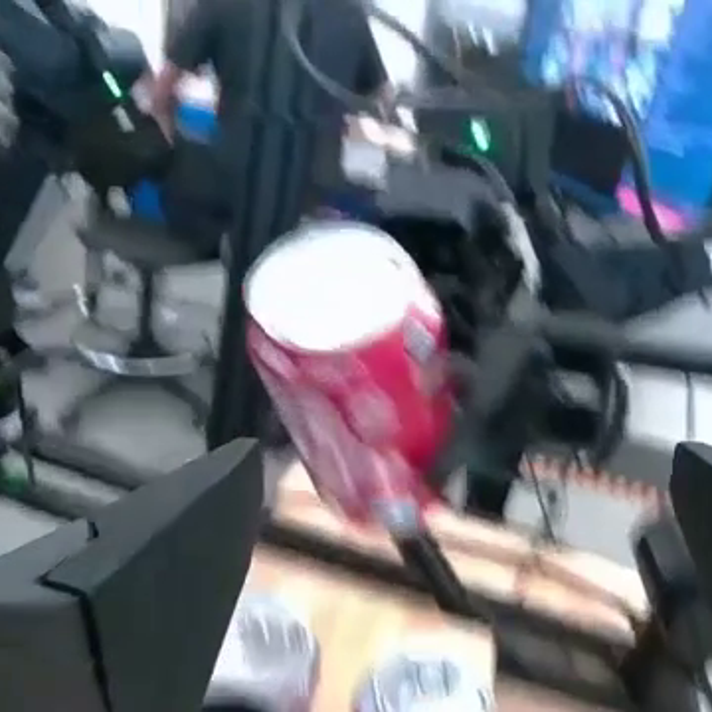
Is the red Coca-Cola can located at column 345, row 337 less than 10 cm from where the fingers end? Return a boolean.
True
